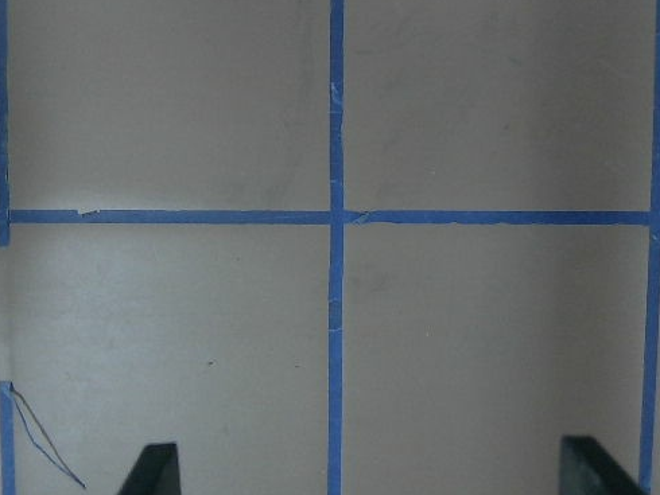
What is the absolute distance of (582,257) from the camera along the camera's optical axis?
0.47 meters

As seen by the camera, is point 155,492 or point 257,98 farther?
point 257,98

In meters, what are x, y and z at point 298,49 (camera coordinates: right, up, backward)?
(-0.023, 0.145, -0.451)

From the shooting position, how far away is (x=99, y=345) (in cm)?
46.8

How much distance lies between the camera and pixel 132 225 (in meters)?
0.46

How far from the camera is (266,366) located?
47.3 centimetres

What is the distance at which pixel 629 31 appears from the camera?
45.7 cm

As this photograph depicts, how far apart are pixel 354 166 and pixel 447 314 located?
13.1 centimetres

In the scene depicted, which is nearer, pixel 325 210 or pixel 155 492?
pixel 155 492

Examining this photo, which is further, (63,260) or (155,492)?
(63,260)

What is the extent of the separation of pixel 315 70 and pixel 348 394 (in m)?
0.24

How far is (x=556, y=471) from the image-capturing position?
19.17 inches

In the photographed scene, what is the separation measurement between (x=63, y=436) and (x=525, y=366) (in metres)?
0.35

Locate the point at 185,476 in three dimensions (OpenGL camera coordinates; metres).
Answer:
(-0.110, -0.174, -0.480)

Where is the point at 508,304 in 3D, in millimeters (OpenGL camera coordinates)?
(134, -43, -474)

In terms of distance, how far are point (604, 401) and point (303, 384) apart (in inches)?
9.00

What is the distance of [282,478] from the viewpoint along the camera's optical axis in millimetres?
482

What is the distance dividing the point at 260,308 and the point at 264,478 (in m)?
0.13

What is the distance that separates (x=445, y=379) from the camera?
478mm

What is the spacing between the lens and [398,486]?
485 millimetres

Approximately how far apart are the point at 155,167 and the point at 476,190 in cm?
23.7
